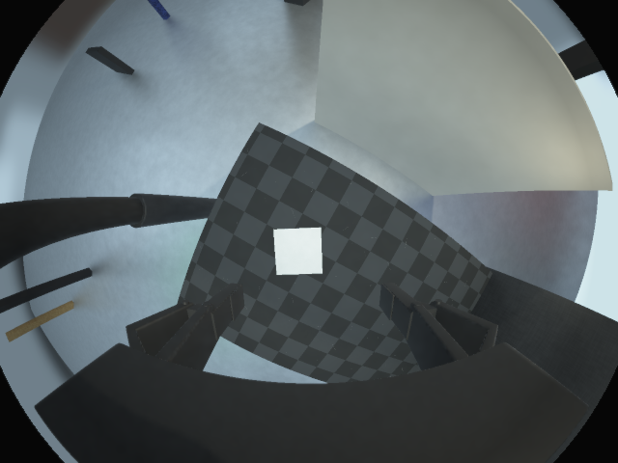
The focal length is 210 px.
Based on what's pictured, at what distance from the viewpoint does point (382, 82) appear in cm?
45.9

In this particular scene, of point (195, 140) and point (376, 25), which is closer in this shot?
point (376, 25)

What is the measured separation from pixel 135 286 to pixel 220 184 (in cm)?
101.8

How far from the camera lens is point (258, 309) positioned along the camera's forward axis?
450 millimetres

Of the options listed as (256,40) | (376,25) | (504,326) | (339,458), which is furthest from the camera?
(256,40)

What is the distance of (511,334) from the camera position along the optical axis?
0.290 metres

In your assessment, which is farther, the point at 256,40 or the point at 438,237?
the point at 256,40

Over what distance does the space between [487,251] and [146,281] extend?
93.36 inches

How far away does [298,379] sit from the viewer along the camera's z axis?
1185 mm

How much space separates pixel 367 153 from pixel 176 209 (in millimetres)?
924

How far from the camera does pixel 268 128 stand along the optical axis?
0.405 meters

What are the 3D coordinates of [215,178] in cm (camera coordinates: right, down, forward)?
(-50.6, -28.6, 103.7)

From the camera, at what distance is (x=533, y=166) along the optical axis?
312 millimetres

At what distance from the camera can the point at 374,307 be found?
45.1 centimetres

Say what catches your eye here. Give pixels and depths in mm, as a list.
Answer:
- tile [298,251]: 432 mm

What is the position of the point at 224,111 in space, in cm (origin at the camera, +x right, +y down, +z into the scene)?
(-48.2, -68.5, 99.2)

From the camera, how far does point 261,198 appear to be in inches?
16.63

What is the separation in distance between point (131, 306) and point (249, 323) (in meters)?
1.442
